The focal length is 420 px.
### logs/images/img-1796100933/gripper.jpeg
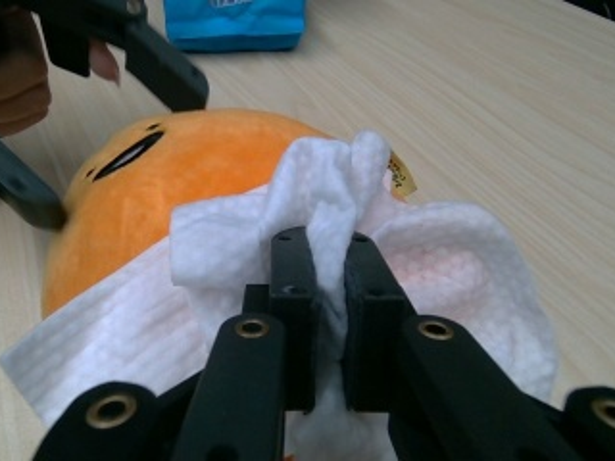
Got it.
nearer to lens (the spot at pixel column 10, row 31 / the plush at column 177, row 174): plush at column 177, row 174
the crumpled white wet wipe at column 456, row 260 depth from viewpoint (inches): 4.7
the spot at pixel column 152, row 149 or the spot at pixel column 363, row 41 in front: spot at pixel column 152, row 149
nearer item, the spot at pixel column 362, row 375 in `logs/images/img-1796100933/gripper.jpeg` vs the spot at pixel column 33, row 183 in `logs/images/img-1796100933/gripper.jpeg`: spot at pixel column 362, row 375 in `logs/images/img-1796100933/gripper.jpeg`
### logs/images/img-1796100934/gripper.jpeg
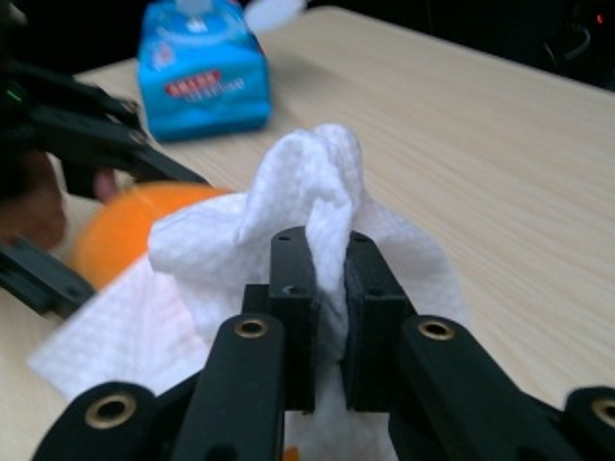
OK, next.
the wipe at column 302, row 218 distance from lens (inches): 4.0
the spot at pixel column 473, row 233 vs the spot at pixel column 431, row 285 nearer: spot at pixel column 431, row 285
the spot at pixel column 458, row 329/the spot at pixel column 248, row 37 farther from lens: spot at pixel column 248, row 37
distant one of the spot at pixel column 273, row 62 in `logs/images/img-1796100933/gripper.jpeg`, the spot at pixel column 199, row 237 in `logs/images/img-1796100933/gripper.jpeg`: spot at pixel column 273, row 62 in `logs/images/img-1796100933/gripper.jpeg`
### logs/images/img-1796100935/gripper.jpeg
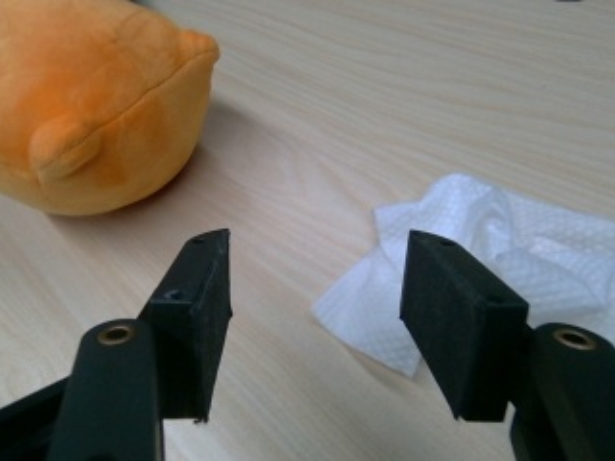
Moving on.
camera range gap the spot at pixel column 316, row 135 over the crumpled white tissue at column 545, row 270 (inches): 4.0
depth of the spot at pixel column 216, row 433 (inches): 6.2
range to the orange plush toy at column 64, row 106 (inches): 6.3
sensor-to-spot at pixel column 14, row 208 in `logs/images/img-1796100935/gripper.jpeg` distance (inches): 9.6
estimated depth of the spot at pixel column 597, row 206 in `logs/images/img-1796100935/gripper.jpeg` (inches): 8.2
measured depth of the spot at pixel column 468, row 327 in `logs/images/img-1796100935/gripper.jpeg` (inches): 3.0
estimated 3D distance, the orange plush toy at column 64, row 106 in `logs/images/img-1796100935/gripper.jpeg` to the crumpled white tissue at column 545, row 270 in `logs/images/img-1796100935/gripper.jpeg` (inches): 7.6
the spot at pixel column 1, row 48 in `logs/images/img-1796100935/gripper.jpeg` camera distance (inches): 6.4
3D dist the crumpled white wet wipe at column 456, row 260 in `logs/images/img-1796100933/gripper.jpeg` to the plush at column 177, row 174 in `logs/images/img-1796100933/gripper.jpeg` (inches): 3.1
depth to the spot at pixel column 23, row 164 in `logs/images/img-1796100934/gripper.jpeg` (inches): 7.5
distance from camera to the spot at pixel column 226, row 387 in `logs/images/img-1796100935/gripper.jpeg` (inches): 6.6
